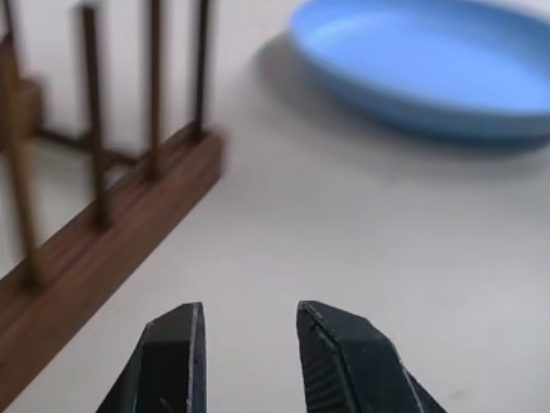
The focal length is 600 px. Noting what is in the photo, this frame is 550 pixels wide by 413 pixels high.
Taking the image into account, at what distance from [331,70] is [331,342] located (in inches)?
10.53

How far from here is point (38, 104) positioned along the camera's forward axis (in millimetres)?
296

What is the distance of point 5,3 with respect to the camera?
26.2 cm

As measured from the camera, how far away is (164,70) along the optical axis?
21.9 cm

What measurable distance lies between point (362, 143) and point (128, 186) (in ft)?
0.448

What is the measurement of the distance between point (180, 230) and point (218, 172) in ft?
0.136

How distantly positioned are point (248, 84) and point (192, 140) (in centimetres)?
10.6

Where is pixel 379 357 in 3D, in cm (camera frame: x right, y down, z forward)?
(1.3, 1.9, 7.6)

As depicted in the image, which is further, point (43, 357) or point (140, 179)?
point (140, 179)

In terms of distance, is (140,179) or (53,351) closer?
(53,351)

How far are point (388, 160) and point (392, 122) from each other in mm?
30

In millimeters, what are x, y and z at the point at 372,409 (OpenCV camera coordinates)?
(11, 23, 68)

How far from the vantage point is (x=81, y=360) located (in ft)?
0.613

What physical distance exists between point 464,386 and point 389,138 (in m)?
0.163

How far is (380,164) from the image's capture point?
0.309m

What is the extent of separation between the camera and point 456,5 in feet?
1.530

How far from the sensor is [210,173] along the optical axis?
0.271 meters

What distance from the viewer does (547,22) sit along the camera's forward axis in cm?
44.0

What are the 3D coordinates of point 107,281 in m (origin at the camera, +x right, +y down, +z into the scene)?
(-0.060, 0.027, 0.208)

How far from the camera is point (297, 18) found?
39.4 centimetres
